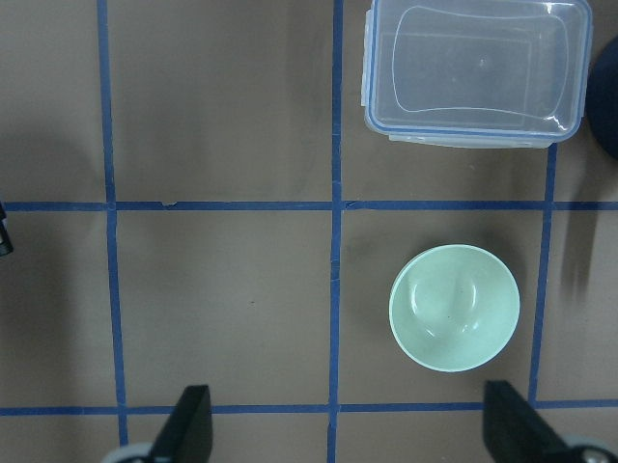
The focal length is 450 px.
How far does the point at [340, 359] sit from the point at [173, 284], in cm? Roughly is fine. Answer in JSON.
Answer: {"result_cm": 21}
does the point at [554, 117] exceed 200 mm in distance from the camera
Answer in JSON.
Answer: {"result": true}
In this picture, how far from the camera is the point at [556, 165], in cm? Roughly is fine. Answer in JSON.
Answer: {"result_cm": 49}
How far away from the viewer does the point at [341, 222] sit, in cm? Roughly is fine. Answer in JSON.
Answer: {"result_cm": 50}
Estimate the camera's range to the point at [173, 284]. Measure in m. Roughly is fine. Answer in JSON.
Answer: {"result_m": 0.50}
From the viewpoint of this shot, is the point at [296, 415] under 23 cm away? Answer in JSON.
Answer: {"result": false}
